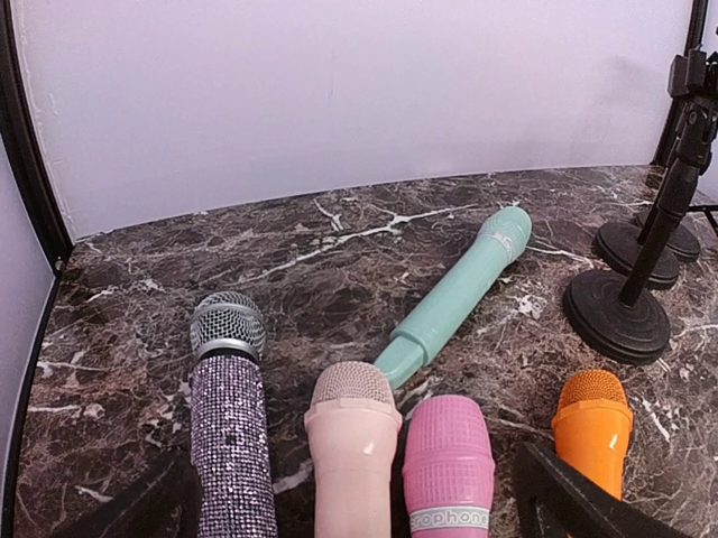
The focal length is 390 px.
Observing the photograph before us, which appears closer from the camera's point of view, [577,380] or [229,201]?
[577,380]

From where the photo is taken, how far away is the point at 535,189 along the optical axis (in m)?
0.48

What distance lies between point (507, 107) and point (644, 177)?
0.37 m

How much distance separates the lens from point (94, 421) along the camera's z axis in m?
0.20

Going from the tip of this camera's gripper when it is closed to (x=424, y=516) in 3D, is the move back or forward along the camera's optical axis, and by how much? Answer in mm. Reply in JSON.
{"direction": "forward", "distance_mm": 48}

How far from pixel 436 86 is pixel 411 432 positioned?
1.382 ft

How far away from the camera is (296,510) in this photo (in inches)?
6.72

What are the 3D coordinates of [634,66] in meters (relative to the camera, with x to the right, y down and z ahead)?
(0.545, -0.391, 0.524)

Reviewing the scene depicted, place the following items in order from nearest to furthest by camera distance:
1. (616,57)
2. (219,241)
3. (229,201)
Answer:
(219,241)
(229,201)
(616,57)

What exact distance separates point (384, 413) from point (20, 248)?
39.2 centimetres

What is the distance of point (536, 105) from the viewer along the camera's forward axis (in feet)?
1.68

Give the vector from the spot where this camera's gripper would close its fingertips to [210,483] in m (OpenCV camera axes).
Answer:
(-0.064, 0.039, 0.052)

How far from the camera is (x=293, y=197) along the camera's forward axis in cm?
43.1

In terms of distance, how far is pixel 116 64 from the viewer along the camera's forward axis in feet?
1.00

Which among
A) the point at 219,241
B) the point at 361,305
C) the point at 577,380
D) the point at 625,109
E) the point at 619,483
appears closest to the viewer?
the point at 619,483

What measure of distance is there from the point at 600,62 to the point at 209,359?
714 millimetres

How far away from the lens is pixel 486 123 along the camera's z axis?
50.4 cm

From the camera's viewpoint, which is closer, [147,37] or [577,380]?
[577,380]

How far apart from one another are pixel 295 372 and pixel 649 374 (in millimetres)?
273

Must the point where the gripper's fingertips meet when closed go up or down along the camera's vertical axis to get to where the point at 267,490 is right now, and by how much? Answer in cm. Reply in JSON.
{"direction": "down", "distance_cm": 4.6}

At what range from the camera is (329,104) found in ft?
1.37

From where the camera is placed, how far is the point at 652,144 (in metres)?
0.68

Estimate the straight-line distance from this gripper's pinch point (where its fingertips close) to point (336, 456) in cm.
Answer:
7.3

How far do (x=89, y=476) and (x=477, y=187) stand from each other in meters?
0.50

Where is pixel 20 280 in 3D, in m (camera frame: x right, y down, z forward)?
(-0.331, 0.010, 0.289)

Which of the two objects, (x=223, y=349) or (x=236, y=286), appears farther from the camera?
(x=236, y=286)

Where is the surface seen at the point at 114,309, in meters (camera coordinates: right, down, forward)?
(-0.195, 0.032, 0.278)
